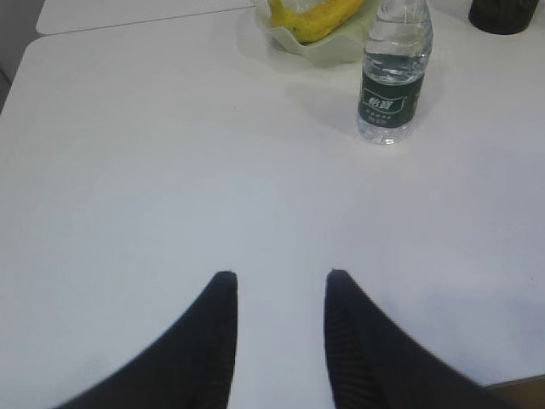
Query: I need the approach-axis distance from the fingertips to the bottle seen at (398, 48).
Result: 28.9 cm.
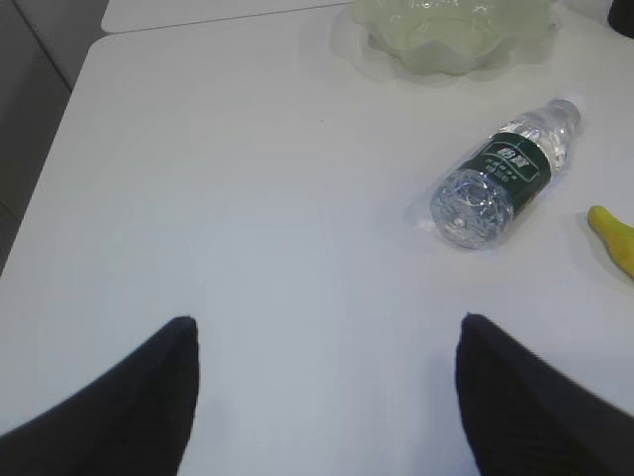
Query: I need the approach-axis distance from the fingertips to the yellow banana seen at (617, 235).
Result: 24.4 cm.
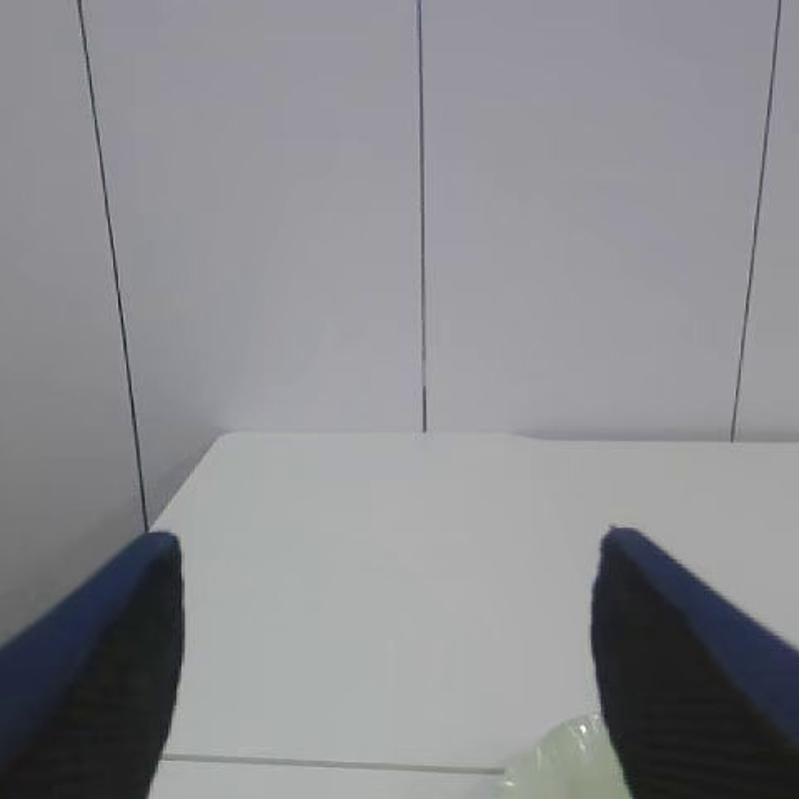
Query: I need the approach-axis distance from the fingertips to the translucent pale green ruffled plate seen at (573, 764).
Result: 26.9 cm.
